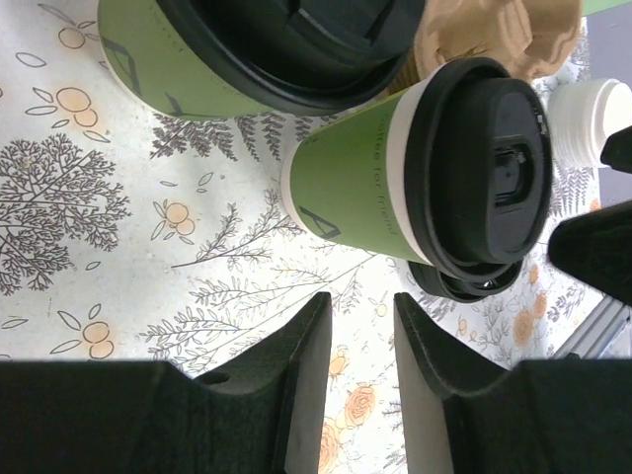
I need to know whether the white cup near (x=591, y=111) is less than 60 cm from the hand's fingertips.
Yes.
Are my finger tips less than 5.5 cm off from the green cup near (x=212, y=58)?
No.
